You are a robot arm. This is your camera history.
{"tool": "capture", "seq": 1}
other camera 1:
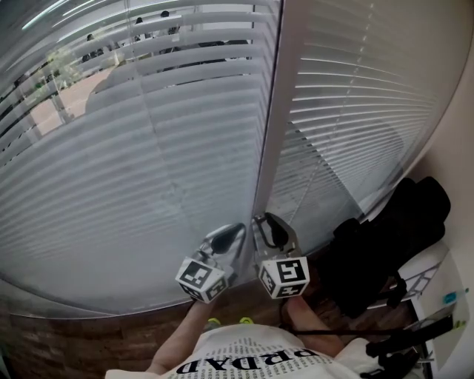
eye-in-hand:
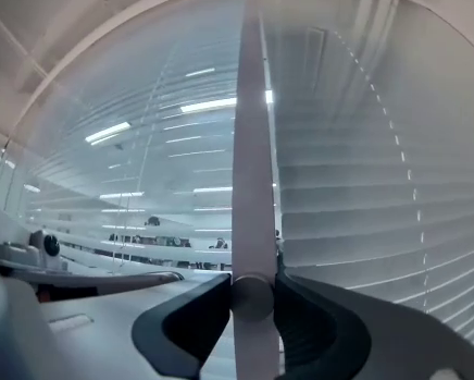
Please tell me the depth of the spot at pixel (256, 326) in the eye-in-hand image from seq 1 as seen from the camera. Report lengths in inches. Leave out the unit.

3.7

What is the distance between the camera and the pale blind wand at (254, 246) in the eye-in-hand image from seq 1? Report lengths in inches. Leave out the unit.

4.3

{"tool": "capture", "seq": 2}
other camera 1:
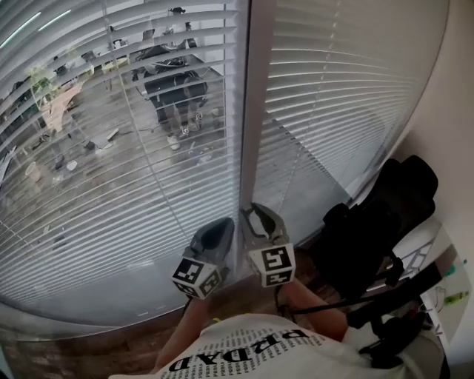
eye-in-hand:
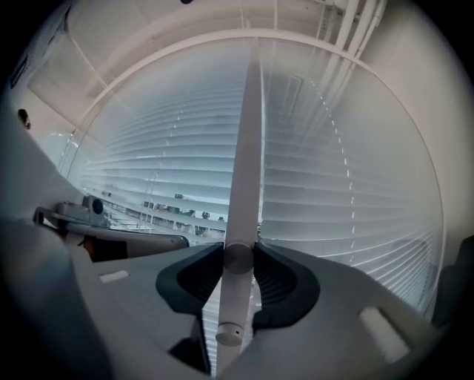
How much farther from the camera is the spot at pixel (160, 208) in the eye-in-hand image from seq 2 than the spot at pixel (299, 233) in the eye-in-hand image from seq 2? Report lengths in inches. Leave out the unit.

1.2

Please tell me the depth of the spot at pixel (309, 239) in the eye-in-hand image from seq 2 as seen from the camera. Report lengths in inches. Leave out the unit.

5.1

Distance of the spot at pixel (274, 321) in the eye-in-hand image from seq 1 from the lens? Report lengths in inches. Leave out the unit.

3.6

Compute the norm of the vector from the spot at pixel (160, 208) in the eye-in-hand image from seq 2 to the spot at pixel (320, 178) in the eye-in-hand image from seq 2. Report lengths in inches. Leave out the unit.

10.1

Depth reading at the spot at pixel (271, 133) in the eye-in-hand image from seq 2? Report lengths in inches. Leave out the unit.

6.8

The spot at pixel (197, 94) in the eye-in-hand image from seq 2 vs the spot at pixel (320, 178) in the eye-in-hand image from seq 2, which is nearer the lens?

spot at pixel (320, 178) in the eye-in-hand image from seq 2

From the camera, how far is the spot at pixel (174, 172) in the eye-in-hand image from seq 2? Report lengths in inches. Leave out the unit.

7.0

